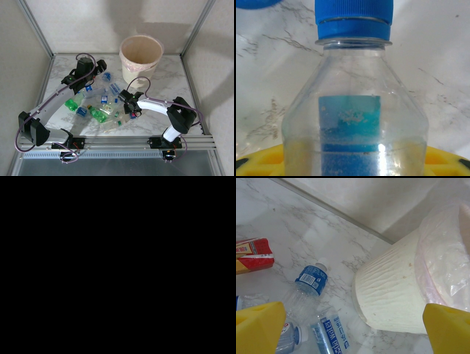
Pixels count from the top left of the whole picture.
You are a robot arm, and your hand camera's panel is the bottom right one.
the red-labelled bottle at <252, 255>–the blue-labelled bottle at <311, 281> distance:
11.6 cm
the blue-labelled bottle at <311, 281> z distance from camera:
30.0 cm
the bin at <393, 288> to the spot at pixel <395, 237> straight line:
40.3 cm
the red-labelled bottle at <252, 255> camera depth:
25.9 cm
the bin at <393, 288>/the spot at pixel <291, 264> farther from lens:
the spot at pixel <291, 264>
deeper of the spot at pixel <403, 289> and the spot at pixel <433, 276>:
the spot at pixel <403, 289>
